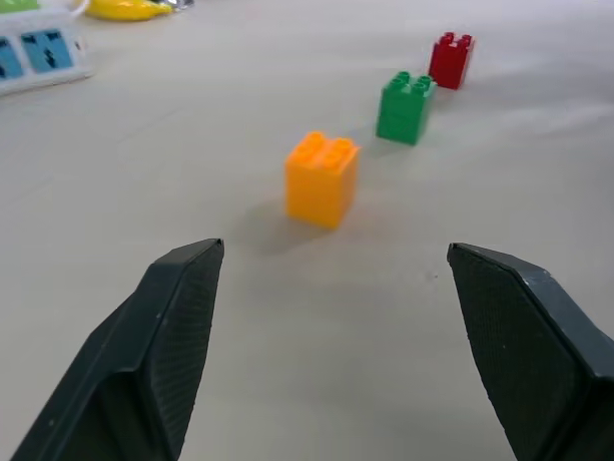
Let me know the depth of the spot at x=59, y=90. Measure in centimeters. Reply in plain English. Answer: From the lens, the spot at x=59, y=90 is about 37.8 centimeters away.
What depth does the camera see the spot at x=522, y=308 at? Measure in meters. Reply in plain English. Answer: The spot at x=522, y=308 lies at roughly 0.069 meters from the camera.
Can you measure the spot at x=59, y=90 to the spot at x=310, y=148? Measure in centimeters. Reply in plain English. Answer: The estimated distance from the spot at x=310, y=148 to the spot at x=59, y=90 is 30.6 centimeters.
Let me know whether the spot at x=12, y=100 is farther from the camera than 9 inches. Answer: Yep
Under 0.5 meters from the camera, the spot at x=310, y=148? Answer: Yep
